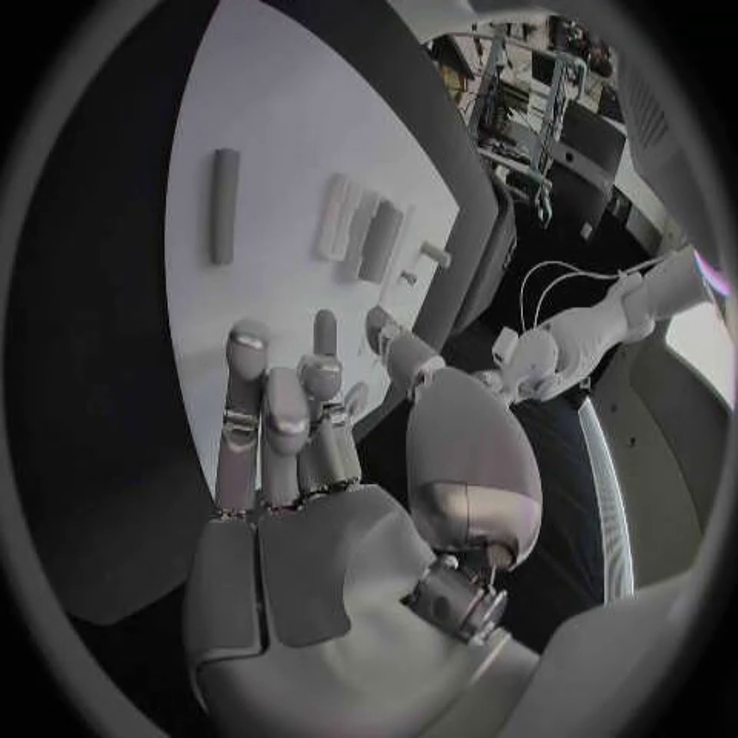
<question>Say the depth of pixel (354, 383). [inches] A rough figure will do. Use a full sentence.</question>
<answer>The distance between the camera and pixel (354, 383) comes out to 13 inches.</answer>
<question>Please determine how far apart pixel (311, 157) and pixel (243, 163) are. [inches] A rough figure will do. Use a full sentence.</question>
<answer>Pixel (243, 163) lies at a distance from pixel (311, 157) of about 2 inches.</answer>
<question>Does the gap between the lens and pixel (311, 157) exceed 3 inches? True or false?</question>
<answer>True</answer>
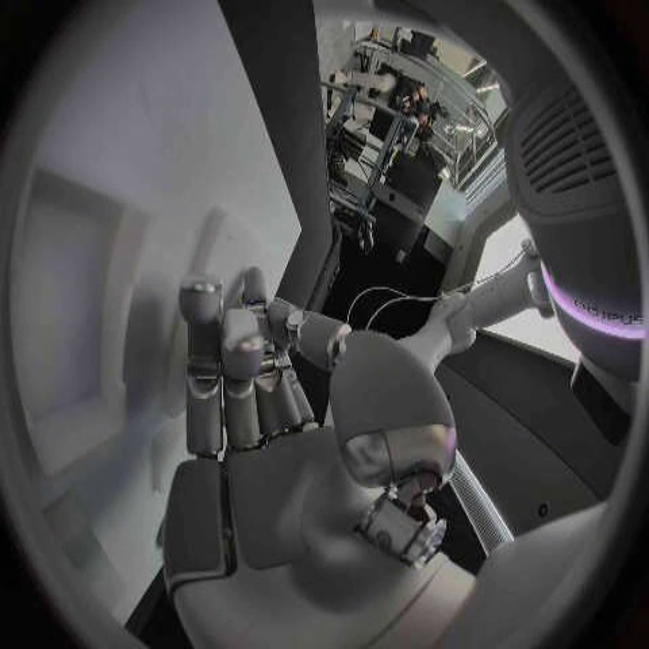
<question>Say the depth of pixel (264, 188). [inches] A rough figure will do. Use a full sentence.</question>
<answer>The distance between the camera and pixel (264, 188) comes out to 5 inches.</answer>
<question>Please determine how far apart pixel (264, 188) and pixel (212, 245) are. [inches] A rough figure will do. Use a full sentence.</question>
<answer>Pixel (212, 245) lies at a distance from pixel (264, 188) of about 2 inches.</answer>
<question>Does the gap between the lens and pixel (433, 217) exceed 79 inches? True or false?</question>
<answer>True</answer>
